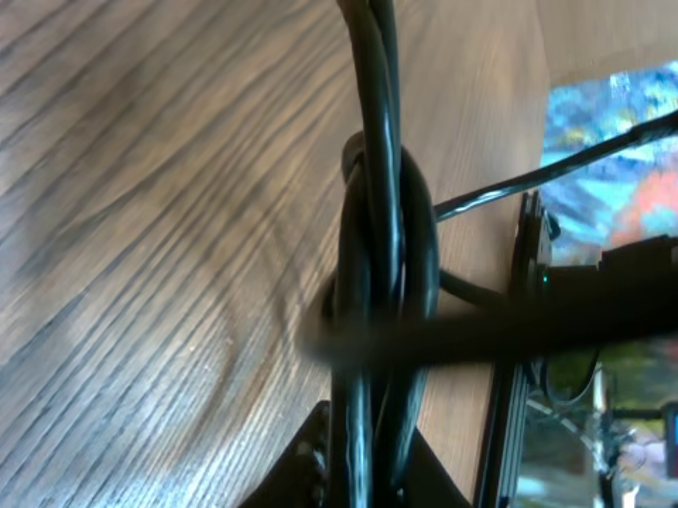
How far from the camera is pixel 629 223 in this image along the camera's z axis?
1.050m

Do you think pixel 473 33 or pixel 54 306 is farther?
pixel 473 33

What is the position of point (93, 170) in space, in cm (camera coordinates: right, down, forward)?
(-6.9, -2.4, 13.4)

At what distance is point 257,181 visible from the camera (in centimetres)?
18.8

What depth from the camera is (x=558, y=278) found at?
1.617ft

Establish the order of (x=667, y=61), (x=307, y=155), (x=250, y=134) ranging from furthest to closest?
(x=667, y=61), (x=307, y=155), (x=250, y=134)

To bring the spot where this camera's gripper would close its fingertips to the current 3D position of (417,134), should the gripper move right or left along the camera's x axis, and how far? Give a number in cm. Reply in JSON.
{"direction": "right", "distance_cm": 5.1}

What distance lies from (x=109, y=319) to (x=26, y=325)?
21mm

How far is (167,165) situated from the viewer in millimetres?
153

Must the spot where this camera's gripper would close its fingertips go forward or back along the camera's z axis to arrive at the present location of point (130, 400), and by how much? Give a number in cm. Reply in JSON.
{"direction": "forward", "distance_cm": 4.4}

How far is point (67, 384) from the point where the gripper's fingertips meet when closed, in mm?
82

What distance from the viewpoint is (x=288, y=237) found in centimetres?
20.2

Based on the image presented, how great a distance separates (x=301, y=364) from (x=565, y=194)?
101.8 cm

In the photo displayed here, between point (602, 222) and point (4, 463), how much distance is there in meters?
1.204

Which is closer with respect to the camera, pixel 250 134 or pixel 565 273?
pixel 250 134

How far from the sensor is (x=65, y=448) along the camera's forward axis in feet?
0.406

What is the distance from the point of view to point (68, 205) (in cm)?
12.7

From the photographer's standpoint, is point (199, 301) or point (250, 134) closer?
point (199, 301)

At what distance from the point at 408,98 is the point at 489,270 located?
0.210 m

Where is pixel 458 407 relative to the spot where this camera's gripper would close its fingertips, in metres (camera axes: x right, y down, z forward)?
(0.092, 0.090, 0.269)

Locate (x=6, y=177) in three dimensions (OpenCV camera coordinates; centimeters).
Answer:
(-8.1, -1.9, 11.6)

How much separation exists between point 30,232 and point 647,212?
1.194 m

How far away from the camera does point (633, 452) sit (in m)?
1.688

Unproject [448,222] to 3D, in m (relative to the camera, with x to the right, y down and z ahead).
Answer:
(0.088, -0.025, 0.362)

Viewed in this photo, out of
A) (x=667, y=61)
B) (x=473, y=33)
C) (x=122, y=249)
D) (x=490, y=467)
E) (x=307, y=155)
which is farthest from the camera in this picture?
(x=667, y=61)

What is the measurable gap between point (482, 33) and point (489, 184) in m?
0.159

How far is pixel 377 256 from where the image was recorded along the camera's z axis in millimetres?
75
